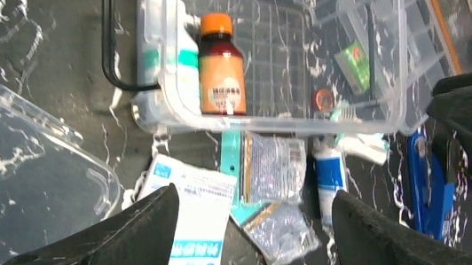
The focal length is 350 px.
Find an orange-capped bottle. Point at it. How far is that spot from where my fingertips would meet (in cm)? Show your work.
Where the fingertips would meet: pixel (252, 193), depth ≈ 14.9 cm
Orange-capped bottle: pixel (221, 62), depth ≈ 30.1 cm
Forward = object depth - fingertip depth = 30.1 - 14.9 = 15.2 cm
Right of the fingertips ≈ -2.9 cm
Down from the fingertips ≈ -9.4 cm
Straight-line distance = sqrt(forward^2 + right^2 + down^2) = sqrt(15.2^2 + (-2.9)^2 + (-9.4)^2) = 18.1 cm
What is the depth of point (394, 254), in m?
0.078
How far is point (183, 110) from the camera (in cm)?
20.2
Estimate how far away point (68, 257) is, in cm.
7.4
